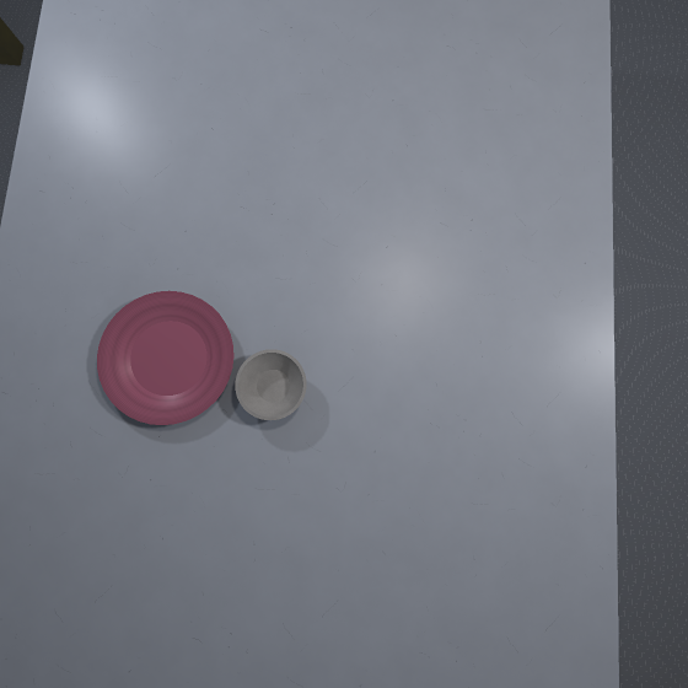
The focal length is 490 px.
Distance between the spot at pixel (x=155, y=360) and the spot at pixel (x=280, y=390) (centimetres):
18.6 centimeters
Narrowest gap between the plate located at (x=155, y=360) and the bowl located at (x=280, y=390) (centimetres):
1.6 centimeters
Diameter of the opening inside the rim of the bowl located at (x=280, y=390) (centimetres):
9.0 centimeters
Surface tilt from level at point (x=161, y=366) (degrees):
0°
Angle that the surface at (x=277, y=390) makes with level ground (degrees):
0°
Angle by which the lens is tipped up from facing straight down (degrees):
9°
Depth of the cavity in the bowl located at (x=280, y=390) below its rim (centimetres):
2.6 centimeters
